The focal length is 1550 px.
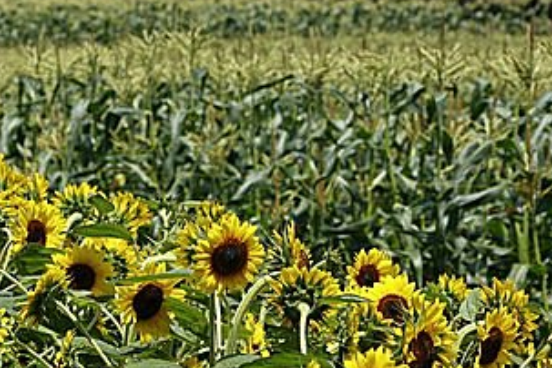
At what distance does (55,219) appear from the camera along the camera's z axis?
2456 millimetres

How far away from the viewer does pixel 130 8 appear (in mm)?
24497

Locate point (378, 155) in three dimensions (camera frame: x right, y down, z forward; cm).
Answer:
(45, -12, 682)

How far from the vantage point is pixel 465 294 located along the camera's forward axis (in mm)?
2451

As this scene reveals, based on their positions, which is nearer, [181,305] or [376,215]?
[181,305]

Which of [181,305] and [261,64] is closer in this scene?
[181,305]

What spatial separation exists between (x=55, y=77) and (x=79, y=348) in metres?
6.07

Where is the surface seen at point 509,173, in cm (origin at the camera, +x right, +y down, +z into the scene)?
(95, -4, 635)

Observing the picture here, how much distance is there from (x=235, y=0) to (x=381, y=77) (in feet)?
59.3

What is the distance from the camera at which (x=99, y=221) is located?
251 cm

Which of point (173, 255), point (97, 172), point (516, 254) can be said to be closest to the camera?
point (173, 255)

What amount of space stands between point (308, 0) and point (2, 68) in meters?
17.9

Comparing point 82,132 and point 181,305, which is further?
point 82,132

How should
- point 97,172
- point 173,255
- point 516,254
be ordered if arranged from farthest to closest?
point 97,172 > point 516,254 > point 173,255

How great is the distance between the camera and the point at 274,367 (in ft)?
6.53

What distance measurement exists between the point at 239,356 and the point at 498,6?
24.4 m

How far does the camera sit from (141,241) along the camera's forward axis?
3013 millimetres

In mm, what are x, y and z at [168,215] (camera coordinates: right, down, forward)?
(-184, 55, 2657)

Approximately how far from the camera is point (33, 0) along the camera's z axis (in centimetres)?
2504

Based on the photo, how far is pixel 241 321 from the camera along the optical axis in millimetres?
2169

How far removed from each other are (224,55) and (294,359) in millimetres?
5853

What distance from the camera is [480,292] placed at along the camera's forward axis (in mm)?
2414

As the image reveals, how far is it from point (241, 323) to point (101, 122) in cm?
520
